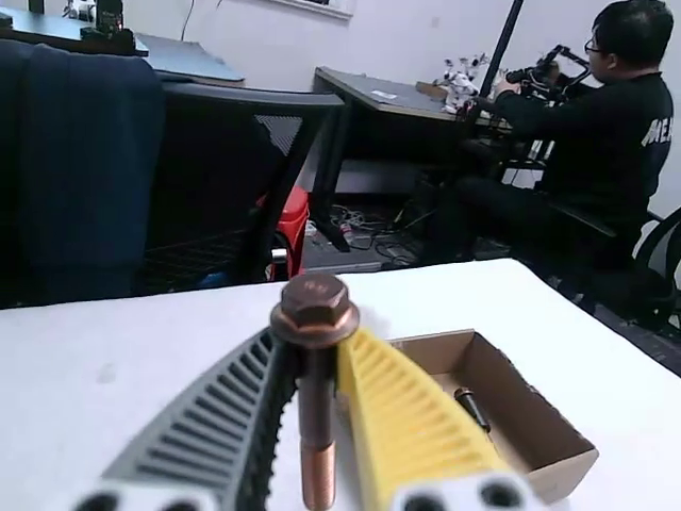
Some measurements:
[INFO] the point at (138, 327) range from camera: 39.6 cm.
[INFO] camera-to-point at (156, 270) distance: 49.2 cm.
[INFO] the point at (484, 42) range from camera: 208.7 cm.
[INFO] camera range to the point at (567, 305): 62.4 cm.
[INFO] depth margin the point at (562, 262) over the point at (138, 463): 134.2 cm.
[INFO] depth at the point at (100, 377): 34.9 cm.
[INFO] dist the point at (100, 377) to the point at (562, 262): 136.5 cm.
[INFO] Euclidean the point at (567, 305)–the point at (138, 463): 63.9 cm.
